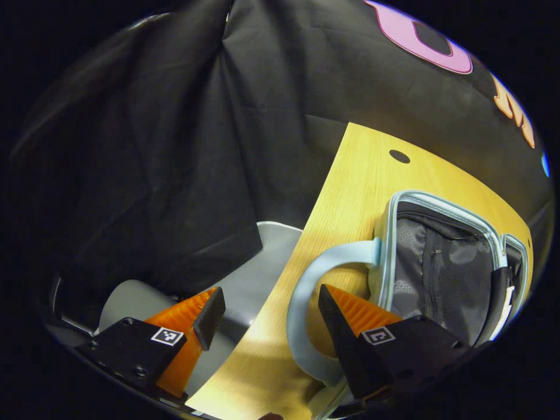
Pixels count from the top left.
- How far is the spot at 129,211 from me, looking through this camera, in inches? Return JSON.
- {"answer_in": 15.3}
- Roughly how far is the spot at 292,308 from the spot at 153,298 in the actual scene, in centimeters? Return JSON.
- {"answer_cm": 41.0}
